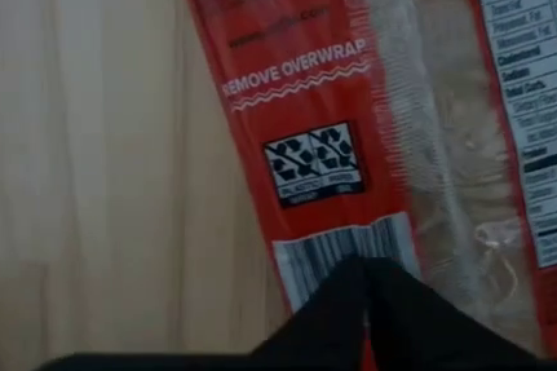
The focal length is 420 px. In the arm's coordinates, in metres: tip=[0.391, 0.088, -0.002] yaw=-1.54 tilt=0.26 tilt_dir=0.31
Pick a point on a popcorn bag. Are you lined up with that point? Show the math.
Popcorn bag: at (440, 97)
Where the gripper would land: (371, 276)
Error right in the picture ≈ 0.015 m
Error up in the picture ≈ 0.046 m
Picture right, in the arm's axes = (cos(yaw), sin(yaw)) = (cos(-1.54), sin(-1.54)) = (0.031, -1.000)
Picture up, in the arm's axes = (-sin(yaw), cos(yaw)) = (1.000, 0.031)
Move = error right × picture right + error up × picture up = 0.015 × (0.031, -1.000) + 0.046 × (1.000, 0.031) = (0.046, -0.014) m
Goal = tip + move = (0.391, 0.088) + (0.046, -0.014) = (0.437, 0.074) m
Distance to move = √(0.046² + (-0.014)²) = 0.048 m
Lined up (within 0.02 m)? 0.048 ≥ 0.02, so no
